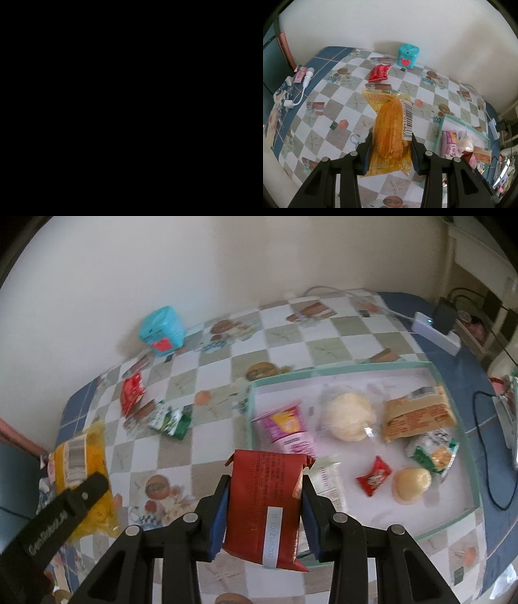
Of the tray @ (441,128) and the teal box @ (407,55), which has the smaller depth? Answer in a sentence.
=> I'd say the tray.
Which is farther out, the red packet @ (379,73) or the yellow snack packet @ (390,128)? Tell me briefly.
=> The red packet.
What's the depth to pixel (352,46)? A rough figure will do. Tell me briefly.
=> Roughly 45 centimetres.
How much extra distance from the camera does pixel (403,25) have compared with pixel (386,185)? A rough figure will do. Tell me briefly.
=> Something like 10 centimetres.
In this photo, does pixel (376,57) lie less than 20 centimetres from the point the shot was taken from? True or false?
=> false
Estimate the distance from the camera to pixel (464,109). A rough figure will do. Tell me briefly.
=> Looks like 32 centimetres.
